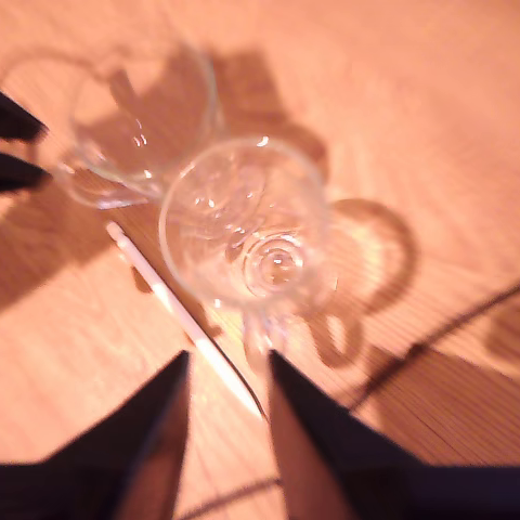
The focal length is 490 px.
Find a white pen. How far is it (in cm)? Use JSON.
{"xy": [161, 291], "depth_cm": 29.6}
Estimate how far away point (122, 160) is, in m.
0.32
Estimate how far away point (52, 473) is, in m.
0.06
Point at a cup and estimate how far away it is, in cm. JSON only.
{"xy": [243, 224], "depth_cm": 29.0}
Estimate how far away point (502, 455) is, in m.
0.24
